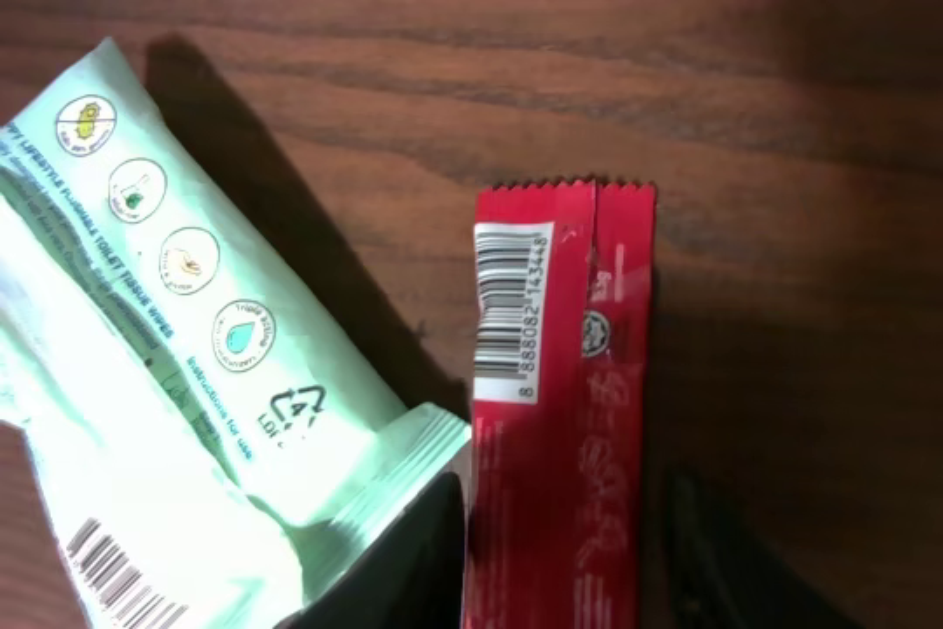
Operator: Distance and direction, both horizontal and vertical, from the gripper's aim to the mint packet at 332,455?
Robot: Left 3.8 cm, up 0.9 cm
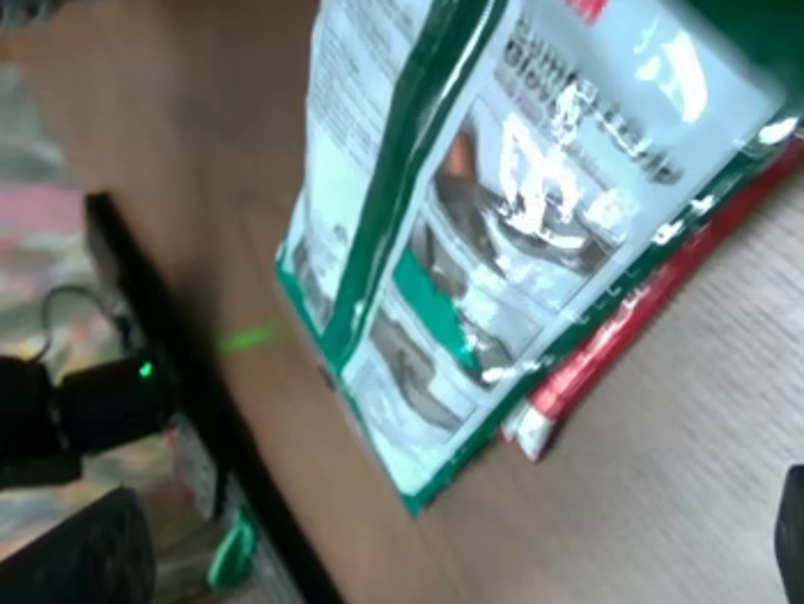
Operator: Distance and direction, both horizontal and vertical, from the gripper's aim to the package at 600,19?
Robot: Right 2.9 cm, up 5.6 cm
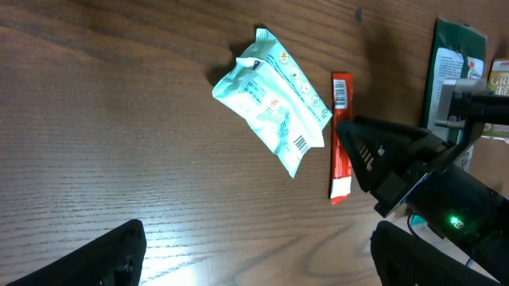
Operator: Distance and direction, both horizontal and vertical, from the gripper's aim to the package at 266,90?
Robot: Right 0.9 cm, up 1.3 cm
